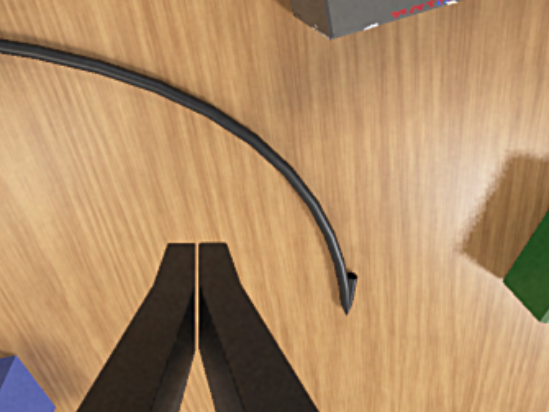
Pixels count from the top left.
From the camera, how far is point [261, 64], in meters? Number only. 0.139
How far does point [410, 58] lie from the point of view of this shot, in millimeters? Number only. 148
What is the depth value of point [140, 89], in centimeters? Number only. 13.6
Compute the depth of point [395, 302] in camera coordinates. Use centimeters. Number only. 21.8
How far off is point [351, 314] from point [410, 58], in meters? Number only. 0.127
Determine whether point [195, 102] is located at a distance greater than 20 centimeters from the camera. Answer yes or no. No
